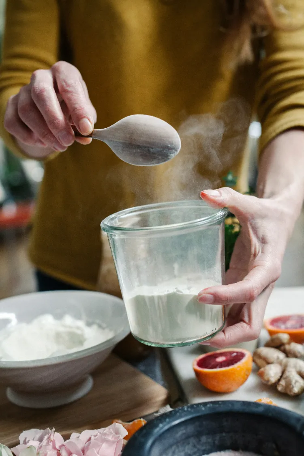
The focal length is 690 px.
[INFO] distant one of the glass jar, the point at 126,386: the point at 126,386
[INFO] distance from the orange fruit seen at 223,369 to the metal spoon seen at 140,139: 23.8cm
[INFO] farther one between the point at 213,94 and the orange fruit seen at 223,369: the point at 213,94
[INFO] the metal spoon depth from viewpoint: 59.7cm
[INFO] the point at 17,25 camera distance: 89.7cm
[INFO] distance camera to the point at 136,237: 56.2cm
